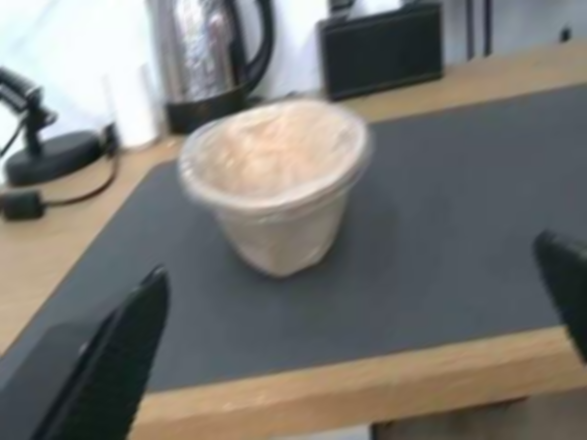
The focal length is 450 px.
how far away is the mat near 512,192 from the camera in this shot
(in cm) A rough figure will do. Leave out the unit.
38

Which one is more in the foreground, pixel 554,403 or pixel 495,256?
pixel 495,256

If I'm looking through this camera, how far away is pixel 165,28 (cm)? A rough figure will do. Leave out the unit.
72

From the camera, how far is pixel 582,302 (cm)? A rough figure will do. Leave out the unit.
9

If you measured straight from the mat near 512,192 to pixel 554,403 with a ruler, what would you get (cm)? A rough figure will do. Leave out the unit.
127

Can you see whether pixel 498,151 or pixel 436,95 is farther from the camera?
pixel 436,95

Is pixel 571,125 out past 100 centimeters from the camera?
Nope

